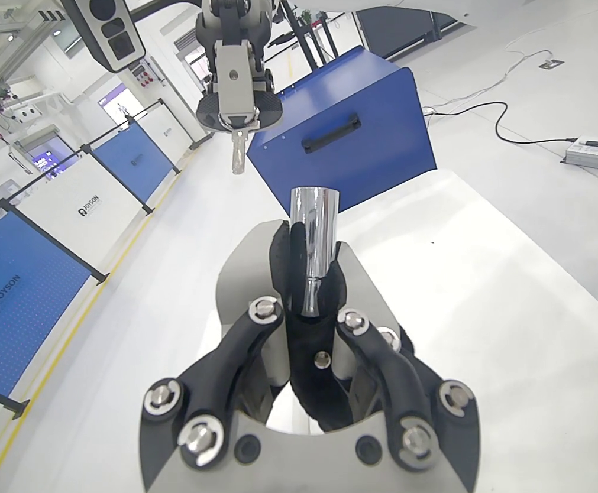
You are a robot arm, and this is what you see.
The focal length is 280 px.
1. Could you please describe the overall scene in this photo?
A robot gripper is in the foreground of a bright indoor workspace, with a shiny metal piece at its fingers. Beyond it are a white tabletop, a blue box-like unit with a black handle, and another robotic arm. Blue and white barrier panels run along the left side.
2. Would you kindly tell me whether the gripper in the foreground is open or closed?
The gripper is closed around a shiny metal piece.
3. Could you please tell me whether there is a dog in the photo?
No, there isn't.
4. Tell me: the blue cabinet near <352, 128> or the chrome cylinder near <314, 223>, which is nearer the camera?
chrome cylinder
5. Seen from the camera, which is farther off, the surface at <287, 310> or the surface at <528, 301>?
surface at <528, 301>
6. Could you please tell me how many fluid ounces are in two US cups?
16 fluid ounces
